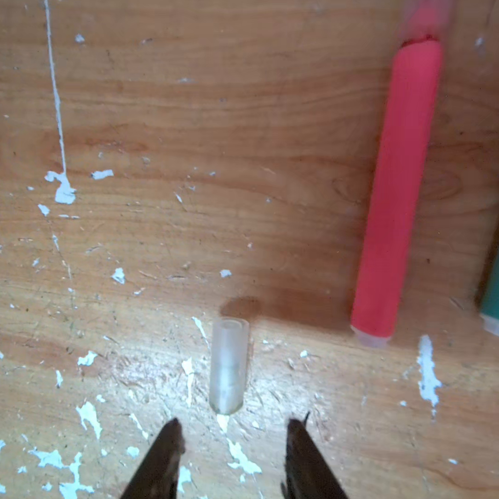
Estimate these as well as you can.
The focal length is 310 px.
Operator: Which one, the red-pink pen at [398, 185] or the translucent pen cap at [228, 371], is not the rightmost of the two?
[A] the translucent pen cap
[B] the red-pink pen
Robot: A
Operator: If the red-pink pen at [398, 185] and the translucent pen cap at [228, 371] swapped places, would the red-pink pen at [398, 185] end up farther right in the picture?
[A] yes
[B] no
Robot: B
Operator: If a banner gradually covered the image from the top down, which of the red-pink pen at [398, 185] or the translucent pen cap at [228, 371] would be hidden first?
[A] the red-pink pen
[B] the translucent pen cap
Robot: A
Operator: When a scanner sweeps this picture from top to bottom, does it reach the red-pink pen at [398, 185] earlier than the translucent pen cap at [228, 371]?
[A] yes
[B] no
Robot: A
